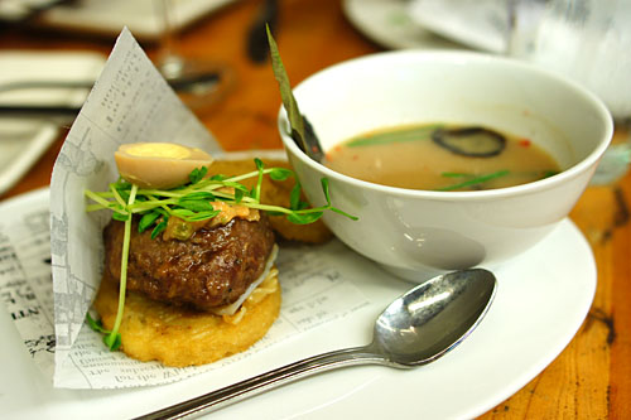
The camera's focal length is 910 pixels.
* **the burger width, estimated:** 8.7 cm
* **the meat patty actual length:** 6.4 cm
* **object length the golden fried bun located at (188, 326):** 6.8 cm
* **point-to-point distance the green microgreen sprig located at (193, 212)–the meat patty located at (192, 262):** 2.0 cm
